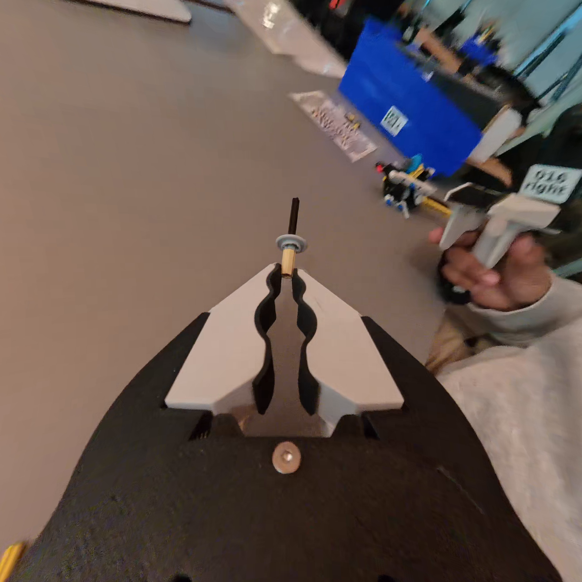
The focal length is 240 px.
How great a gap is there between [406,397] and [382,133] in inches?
22.59

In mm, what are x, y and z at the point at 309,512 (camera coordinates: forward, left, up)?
(43, -3, -39)

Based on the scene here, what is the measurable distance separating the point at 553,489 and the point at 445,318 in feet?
0.623

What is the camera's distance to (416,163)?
1.101ft

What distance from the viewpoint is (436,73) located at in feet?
1.430

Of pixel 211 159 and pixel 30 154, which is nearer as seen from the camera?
pixel 30 154

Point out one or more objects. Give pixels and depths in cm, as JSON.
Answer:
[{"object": "blue bin", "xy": [409, 104], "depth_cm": 44.1}, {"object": "printed sheet", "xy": [337, 125], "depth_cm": 41.2}, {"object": "grey disc", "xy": [291, 244], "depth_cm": 14.3}, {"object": "grey table", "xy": [125, 188], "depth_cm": 18.3}, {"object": "partly built lego model", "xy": [406, 191], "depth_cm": 36.3}, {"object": "black axle", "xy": [294, 217], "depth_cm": 16.2}]

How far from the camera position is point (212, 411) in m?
0.063

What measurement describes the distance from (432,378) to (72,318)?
17.2 centimetres

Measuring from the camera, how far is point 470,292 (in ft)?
0.927

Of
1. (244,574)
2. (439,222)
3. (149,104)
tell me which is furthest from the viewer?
(439,222)

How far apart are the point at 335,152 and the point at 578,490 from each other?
408 mm

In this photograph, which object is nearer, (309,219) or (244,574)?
(244,574)

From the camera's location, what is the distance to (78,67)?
0.215 metres

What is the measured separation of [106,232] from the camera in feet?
0.532

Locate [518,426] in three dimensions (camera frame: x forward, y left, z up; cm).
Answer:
(18.0, -16.8, -10.0)

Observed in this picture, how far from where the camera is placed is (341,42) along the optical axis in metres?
1.916

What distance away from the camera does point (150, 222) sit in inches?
7.08
